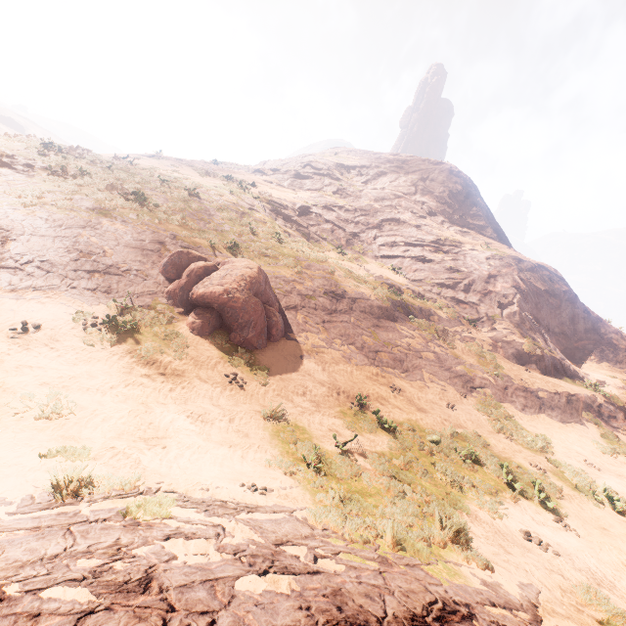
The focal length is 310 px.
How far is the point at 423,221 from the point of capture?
108 ft

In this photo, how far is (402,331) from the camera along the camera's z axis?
17.3 m

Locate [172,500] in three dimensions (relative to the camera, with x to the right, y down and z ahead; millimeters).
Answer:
(-2025, 2702, 4516)

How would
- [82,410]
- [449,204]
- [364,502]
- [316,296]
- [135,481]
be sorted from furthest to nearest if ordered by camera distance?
[449,204]
[316,296]
[82,410]
[364,502]
[135,481]

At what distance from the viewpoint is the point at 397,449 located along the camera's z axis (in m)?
9.27

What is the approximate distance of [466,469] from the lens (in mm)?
9445

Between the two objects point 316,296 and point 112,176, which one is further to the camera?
point 112,176

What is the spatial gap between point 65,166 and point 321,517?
20743mm

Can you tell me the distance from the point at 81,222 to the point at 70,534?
1368cm

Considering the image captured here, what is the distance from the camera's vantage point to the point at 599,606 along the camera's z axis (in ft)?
17.3

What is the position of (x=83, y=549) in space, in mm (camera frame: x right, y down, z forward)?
(-2330, 2400, 3180)

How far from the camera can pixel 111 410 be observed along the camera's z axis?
7223mm

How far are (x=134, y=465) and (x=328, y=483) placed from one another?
12.6 feet

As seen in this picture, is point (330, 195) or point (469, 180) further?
point (469, 180)

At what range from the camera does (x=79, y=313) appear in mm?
10180

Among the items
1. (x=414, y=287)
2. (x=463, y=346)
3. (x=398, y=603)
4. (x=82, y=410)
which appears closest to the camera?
(x=398, y=603)

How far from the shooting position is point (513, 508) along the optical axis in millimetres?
8219

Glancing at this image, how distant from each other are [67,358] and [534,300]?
31137 mm

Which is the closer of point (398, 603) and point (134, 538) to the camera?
point (398, 603)

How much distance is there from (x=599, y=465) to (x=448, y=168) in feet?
132

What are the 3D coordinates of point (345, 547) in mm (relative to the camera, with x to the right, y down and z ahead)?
(457, 3266, 4363)

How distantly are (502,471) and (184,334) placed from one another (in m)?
11.5

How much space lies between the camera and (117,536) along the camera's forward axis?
11.5 feet
